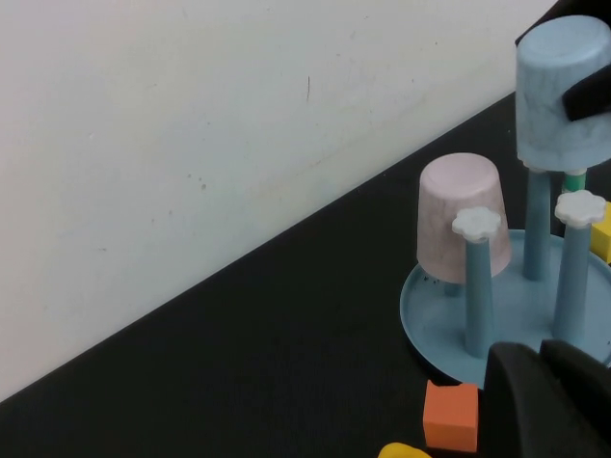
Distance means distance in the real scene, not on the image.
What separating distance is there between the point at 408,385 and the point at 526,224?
17.9cm

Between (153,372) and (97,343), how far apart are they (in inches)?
3.42

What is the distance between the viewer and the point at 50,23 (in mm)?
461

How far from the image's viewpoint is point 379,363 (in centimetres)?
51.6

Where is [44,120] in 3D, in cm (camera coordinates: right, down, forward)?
(-21.6, -9.0, 49.1)

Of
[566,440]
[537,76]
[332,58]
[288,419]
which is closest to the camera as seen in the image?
[566,440]

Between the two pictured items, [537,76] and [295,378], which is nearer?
[537,76]

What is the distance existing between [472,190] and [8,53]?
369 mm

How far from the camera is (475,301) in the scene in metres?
0.470

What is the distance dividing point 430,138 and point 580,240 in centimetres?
42.2

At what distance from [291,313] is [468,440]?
0.724 ft

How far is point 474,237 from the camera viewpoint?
0.420 metres

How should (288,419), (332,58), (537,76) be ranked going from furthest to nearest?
1. (332,58)
2. (288,419)
3. (537,76)

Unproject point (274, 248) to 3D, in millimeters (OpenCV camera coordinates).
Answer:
(-37, 23, 681)

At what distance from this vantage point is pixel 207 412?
0.510 meters

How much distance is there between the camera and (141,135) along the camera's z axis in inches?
21.62

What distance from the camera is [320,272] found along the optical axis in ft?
2.071

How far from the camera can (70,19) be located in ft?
1.538

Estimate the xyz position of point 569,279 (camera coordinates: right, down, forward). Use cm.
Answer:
(20.3, 3.9, 45.5)

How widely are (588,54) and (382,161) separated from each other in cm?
44.5

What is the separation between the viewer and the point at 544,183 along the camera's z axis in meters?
0.483

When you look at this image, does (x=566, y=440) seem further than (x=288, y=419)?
No
